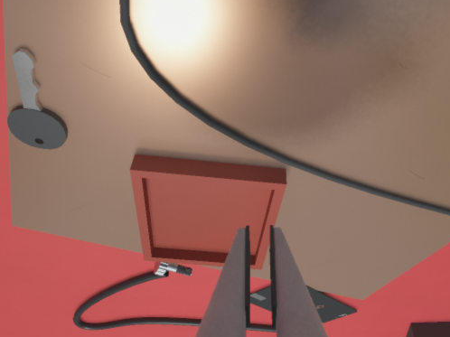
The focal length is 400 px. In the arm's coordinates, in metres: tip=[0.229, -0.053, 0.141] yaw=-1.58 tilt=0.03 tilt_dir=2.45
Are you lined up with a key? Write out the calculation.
Key: at (31, 114)
Spot straight below the gripper: (261, 100)
Error right in the picture ~ -0.103 m
Error up in the picture ~ -0.005 m
Picture right, in the arm's axes = (cos(yaw), sin(yaw)) = (cos(-1.58), sin(-1.58)) = (-0.009, -1.000)
Picture up, in the arm's axes = (-sin(yaw), cos(yaw)) = (1.000, -0.009)
Move = error right * picture right + error up * picture up = -0.103 * (-0.009, -1.000) + (-0.005) * (1.000, -0.009) = (-0.004, 0.103) m
New position = tip + move = (0.229, -0.053) + (-0.004, 0.103) = (0.225, 0.050) m
Length of the move = sqrt((-0.004)**2 + 0.103**2) = 0.103 m
Lined up (within 0.02 m)? 0.103 >= 0.02, so no
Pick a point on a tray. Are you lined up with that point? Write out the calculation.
Tray: at (203, 209)
Spot straight below the gripper: (261, 100)
Error right in the picture ~ -0.033 m
Error up in the picture ~ -0.077 m
Picture right, in the arm's axes = (cos(yaw), sin(yaw)) = (cos(-1.58), sin(-1.58)) = (-0.009, -1.000)
Picture up, in the arm's axes = (-sin(yaw), cos(yaw)) = (1.000, -0.009)
Move = error right * picture right + error up * picture up = -0.033 * (-0.009, -1.000) + (-0.077) * (1.000, -0.009) = (-0.077, 0.034) m
New position = tip + move = (0.229, -0.053) + (-0.077, 0.034) = (0.152, -0.019) m
Length of the move = sqrt((-0.077)**2 + 0.034**2) = 0.084 m
Lined up (within 0.02 m)? 0.084 >= 0.02, so no
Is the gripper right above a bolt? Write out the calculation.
Bolt: at (172, 266)
Spot straight below the gripper: (261, 100)
Error right in the picture ~ -0.061 m
Error up in the picture ~ -0.137 m
Picture right, in the arm's axes = (cos(yaw), sin(yaw)) = (cos(-1.58), sin(-1.58)) = (-0.009, -1.000)
Picture up, in the arm's axes = (-sin(yaw), cos(yaw)) = (1.000, -0.009)
Move = error right * picture right + error up * picture up = -0.061 * (-0.009, -1.000) + (-0.137) * (1.000, -0.009) = (-0.136, 0.062) m
New position = tip + move = (0.229, -0.053) + (-0.136, 0.062) = (0.093, 0.009) m
Length of the move = sqrt((-0.136)**2 + 0.062**2) = 0.149 m
Lined up (within 0.02 m)? 0.149 >= 0.02, so no
